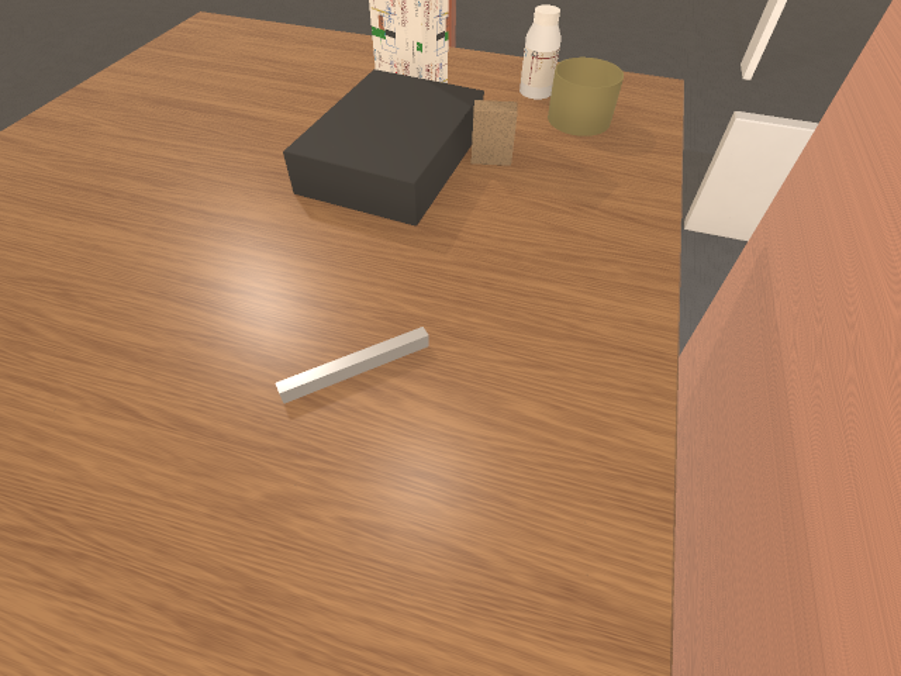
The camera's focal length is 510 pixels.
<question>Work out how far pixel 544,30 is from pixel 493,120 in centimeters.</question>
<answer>17.9</answer>
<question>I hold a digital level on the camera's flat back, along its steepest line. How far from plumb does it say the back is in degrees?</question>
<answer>51</answer>
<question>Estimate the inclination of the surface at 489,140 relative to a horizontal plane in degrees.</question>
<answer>90</answer>
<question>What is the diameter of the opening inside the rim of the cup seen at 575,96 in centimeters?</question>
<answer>7.7</answer>
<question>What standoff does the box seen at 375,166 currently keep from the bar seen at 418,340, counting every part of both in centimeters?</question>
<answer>14.1</answer>
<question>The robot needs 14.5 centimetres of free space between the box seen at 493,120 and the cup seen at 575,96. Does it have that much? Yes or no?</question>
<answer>no</answer>
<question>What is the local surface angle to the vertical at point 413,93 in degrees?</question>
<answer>90</answer>
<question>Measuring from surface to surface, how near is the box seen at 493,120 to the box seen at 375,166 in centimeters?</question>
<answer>0.5</answer>
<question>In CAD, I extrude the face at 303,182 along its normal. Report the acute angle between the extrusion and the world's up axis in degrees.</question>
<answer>90</answer>
